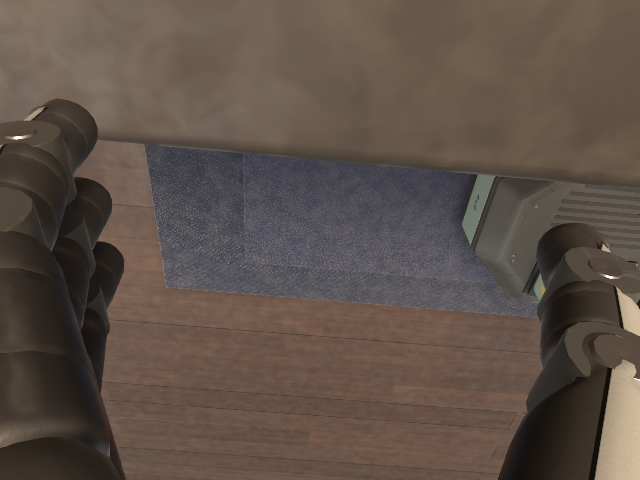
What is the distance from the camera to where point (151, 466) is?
229.8 centimetres

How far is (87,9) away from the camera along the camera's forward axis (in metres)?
0.222

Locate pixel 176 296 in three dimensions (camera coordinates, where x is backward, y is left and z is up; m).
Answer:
(-1.592, 0.517, -0.204)

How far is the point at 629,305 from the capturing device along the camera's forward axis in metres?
0.102

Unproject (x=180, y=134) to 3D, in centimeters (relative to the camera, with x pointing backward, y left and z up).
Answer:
(-26.0, 8.2, 6.2)

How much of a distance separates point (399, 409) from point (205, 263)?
3.615 feet

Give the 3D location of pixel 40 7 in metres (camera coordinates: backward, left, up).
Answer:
(-0.222, 0.140, 0.117)

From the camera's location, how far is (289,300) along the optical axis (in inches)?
62.57

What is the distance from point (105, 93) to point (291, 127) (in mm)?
105

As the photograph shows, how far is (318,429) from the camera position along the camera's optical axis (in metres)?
2.061

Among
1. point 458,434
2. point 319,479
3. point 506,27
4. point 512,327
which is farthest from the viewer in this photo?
point 319,479

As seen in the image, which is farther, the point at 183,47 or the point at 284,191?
the point at 284,191

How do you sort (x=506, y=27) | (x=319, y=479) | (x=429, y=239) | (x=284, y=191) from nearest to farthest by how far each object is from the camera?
(x=506, y=27) < (x=284, y=191) < (x=429, y=239) < (x=319, y=479)

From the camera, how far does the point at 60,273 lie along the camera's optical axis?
0.230 ft

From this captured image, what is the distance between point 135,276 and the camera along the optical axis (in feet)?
5.059

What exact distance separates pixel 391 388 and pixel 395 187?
0.977 meters

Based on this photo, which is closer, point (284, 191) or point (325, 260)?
point (284, 191)

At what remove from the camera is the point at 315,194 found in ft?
4.292

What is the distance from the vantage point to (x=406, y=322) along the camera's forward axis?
1639 mm

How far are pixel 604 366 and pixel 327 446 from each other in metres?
2.281

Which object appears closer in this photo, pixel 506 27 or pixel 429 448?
pixel 506 27

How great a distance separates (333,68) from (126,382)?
198.3 centimetres

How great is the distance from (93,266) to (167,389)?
6.554 feet
